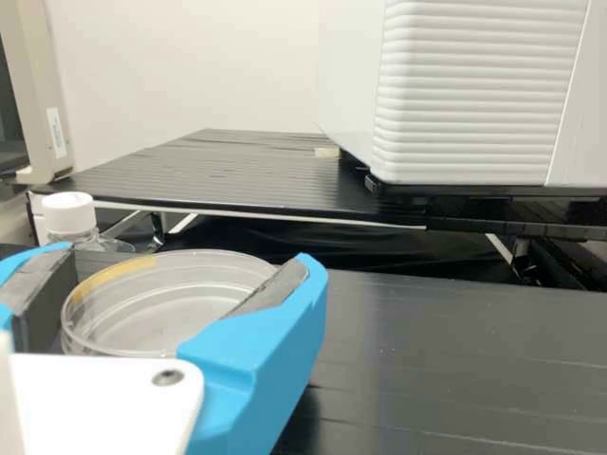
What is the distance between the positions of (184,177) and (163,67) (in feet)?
1.79

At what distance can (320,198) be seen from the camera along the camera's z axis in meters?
0.44

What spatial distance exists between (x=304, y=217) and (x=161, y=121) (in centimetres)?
69.5

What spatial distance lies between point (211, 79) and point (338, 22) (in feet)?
1.70

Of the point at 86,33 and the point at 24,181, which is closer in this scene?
the point at 24,181

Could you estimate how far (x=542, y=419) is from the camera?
157 mm

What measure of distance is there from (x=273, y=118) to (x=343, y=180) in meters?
0.48

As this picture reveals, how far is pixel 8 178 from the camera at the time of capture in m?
0.43

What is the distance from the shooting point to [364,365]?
0.601 ft

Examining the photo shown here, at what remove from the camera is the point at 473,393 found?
16.9cm

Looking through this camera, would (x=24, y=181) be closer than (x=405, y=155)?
No

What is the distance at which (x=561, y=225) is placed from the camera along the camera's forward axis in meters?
0.37

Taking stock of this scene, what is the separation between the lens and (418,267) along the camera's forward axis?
0.66 metres

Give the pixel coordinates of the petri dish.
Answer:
[160, 309]

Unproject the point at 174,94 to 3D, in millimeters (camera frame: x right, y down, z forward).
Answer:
(-286, -295, 952)

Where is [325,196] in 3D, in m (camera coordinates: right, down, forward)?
(0.024, -0.032, 0.448)

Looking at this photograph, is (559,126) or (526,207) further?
(526,207)

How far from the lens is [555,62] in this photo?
289 millimetres
